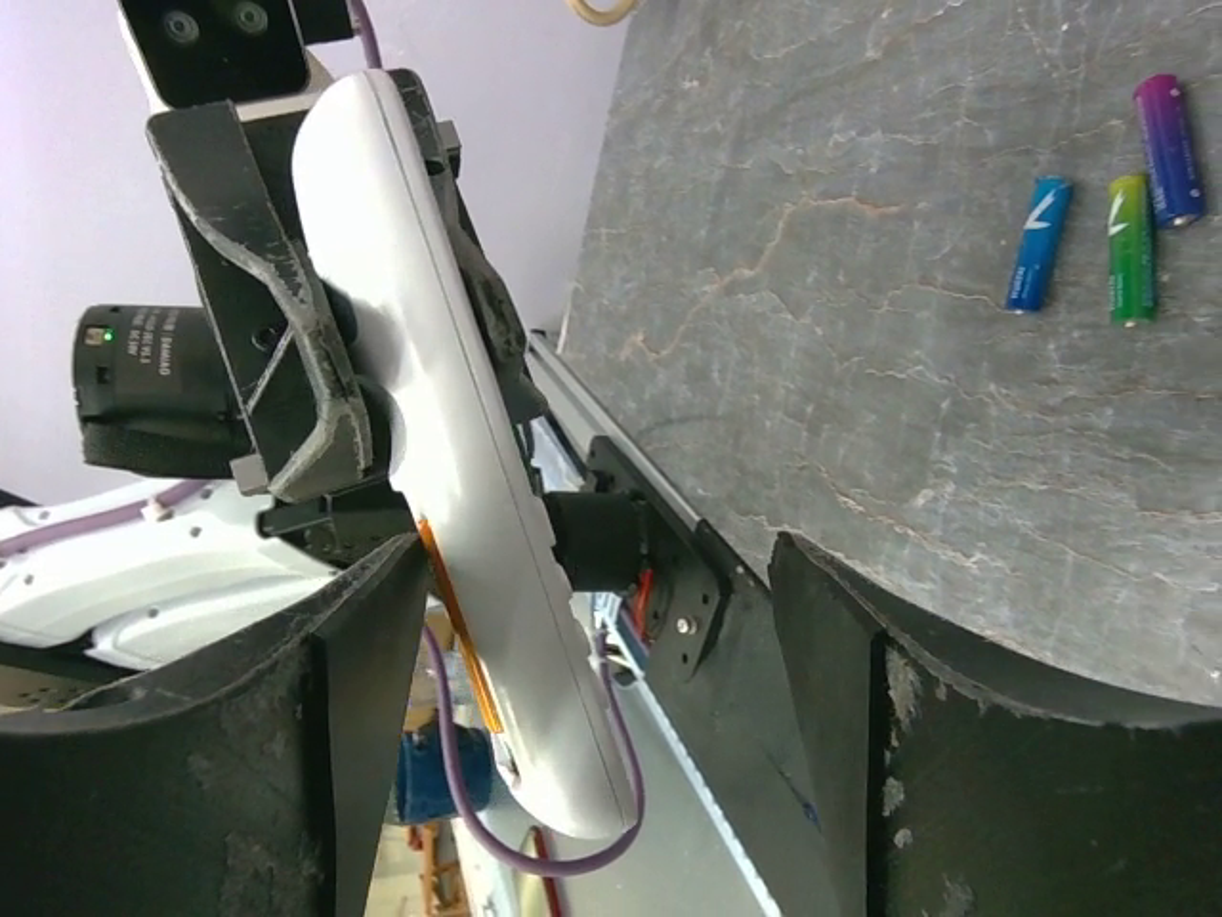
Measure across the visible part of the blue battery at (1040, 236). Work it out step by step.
Real size: about 4.3 cm
Edges: (1022, 312), (1056, 176)
Apparent size = sqrt((1056 - 1022)^2 + (312 - 176)^2) = 140 px
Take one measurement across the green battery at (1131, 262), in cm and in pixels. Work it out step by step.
Real size: about 4.3 cm
Edges: (1129, 176), (1134, 325)
Apparent size = sqrt((1134 - 1129)^2 + (325 - 176)^2) = 149 px
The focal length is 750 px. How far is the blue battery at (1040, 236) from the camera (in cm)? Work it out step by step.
Depth = focal length * real size / apparent size = 750 * 4.3 / 140 = 23.0 cm
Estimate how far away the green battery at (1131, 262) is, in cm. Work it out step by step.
Depth = focal length * real size / apparent size = 750 * 4.3 / 149 = 21.6 cm
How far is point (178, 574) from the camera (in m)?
0.349
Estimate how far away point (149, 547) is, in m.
0.336
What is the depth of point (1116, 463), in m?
0.220
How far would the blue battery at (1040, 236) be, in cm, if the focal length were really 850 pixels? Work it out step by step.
Depth = focal length * real size / apparent size = 850 * 4.3 / 140 = 26.1 cm
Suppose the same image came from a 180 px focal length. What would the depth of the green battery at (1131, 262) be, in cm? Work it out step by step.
Depth = focal length * real size / apparent size = 180 * 4.3 / 149 = 5.2 cm
